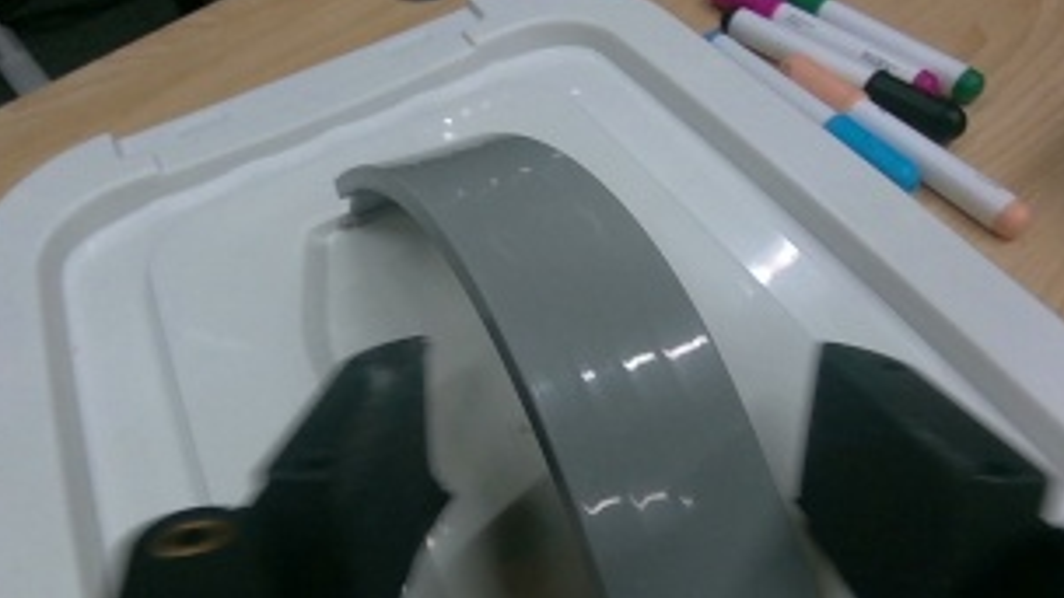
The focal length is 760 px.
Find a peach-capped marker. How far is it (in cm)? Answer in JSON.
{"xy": [988, 204], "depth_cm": 29.8}
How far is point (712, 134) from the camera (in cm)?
31.0
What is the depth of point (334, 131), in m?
0.375
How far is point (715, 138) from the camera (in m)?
0.308
